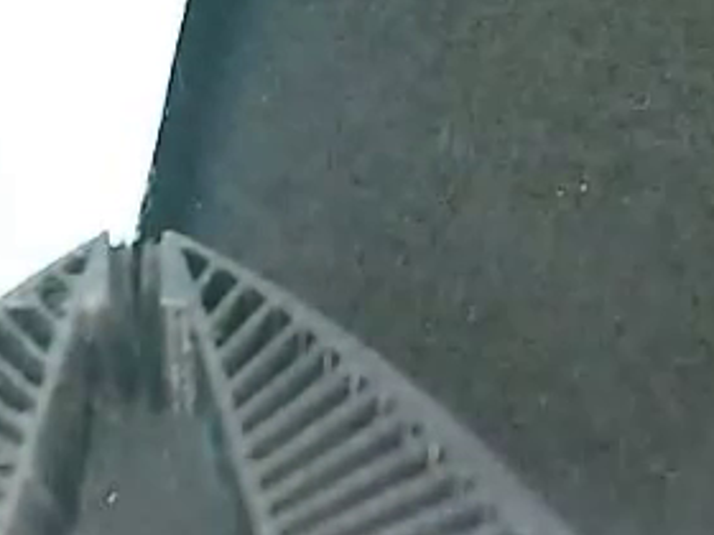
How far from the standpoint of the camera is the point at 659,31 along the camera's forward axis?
219mm

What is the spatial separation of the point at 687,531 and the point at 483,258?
0.054 meters

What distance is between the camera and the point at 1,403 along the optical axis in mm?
99

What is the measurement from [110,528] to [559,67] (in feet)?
0.365

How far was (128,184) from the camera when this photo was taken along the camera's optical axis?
17.4cm

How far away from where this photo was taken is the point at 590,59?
0.215 metres

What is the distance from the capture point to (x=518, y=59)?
211 millimetres

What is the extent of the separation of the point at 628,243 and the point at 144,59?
9.0 cm

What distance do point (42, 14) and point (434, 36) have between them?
0.234 feet

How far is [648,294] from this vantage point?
20.9 centimetres

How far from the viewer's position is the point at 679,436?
0.205 metres

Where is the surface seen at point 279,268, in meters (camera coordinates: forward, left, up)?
(0.192, 0.013, 0.000)

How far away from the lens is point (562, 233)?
20.7cm

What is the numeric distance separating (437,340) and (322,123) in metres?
0.041

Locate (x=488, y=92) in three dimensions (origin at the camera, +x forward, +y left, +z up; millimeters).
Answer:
(208, -23, 31)

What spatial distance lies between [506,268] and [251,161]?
0.047m

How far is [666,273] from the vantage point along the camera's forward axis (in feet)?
0.690

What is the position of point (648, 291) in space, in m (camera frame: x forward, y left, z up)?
(0.209, -0.050, -0.004)
